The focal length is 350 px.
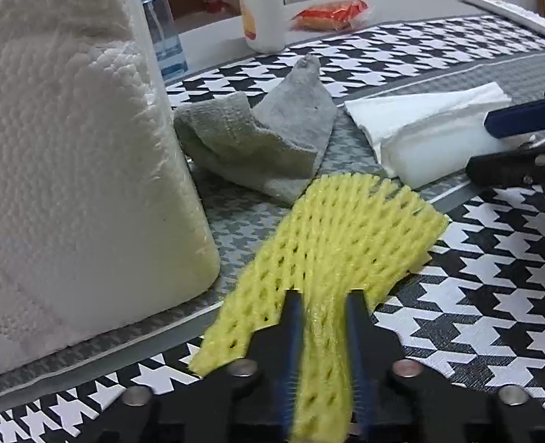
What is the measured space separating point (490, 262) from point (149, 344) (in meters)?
0.156

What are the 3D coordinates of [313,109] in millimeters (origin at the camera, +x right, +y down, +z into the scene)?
(24, -67, 201)

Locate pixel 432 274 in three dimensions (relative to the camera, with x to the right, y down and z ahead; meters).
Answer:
(0.068, 0.023, 0.138)

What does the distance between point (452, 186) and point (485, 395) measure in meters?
0.129

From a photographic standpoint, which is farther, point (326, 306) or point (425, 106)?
point (425, 106)

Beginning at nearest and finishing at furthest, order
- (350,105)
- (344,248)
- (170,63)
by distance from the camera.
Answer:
(344,248) < (350,105) < (170,63)

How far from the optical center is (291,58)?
296mm

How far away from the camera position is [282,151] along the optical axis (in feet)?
0.549

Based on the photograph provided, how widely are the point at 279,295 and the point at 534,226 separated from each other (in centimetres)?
13.3

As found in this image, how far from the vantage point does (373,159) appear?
0.622ft

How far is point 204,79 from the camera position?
0.293m

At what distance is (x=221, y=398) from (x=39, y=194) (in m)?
0.074

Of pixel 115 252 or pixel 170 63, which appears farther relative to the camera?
pixel 170 63

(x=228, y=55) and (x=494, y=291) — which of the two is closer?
(x=494, y=291)

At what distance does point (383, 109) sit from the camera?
19.9cm

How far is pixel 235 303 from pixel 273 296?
1.5 cm

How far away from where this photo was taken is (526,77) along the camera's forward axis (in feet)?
0.778

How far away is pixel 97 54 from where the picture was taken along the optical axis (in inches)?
2.74

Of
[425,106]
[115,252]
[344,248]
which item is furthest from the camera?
[425,106]

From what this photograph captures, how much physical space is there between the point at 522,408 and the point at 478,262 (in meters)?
0.096

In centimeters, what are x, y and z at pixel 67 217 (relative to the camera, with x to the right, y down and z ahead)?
(-6.4, -0.1, 9.5)

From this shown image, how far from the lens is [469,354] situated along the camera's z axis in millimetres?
112

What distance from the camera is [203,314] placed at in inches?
5.70
